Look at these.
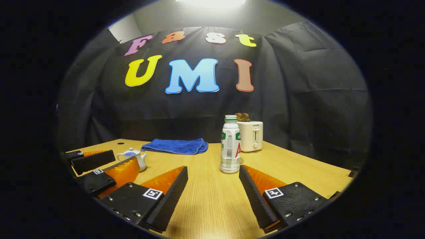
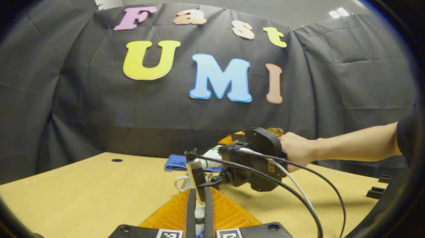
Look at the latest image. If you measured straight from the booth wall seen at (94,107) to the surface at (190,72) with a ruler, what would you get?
65 centimeters

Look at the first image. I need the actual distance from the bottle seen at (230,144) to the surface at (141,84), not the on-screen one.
75 centimeters

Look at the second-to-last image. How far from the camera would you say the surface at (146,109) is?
61 centimeters

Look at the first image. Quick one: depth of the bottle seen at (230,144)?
30 centimeters

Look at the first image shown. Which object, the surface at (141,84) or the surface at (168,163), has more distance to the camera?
The surface at (141,84)

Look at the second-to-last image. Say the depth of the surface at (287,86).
65 centimeters

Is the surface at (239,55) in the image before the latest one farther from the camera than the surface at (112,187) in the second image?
Yes

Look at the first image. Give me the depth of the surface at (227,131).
30 centimeters

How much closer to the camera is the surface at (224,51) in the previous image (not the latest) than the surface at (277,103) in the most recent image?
28 centimeters

